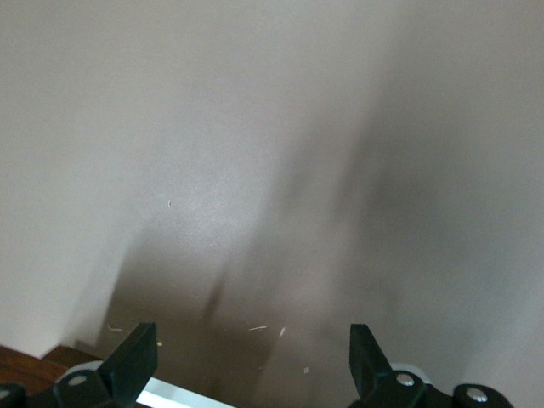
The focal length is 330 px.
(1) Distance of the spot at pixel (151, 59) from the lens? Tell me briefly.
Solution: Estimated at 0.299 m.
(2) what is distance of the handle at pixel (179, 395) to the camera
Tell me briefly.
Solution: Roughly 0.318 m.
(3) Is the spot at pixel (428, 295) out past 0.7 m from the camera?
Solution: no
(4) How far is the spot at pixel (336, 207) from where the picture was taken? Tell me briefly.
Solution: I'd estimate 0.314 m.
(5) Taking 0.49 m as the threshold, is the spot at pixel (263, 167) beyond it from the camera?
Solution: no
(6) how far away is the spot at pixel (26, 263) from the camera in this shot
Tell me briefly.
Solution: 0.321 m, roughly.
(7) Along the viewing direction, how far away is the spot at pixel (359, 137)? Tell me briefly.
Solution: Somewhere near 0.306 m.
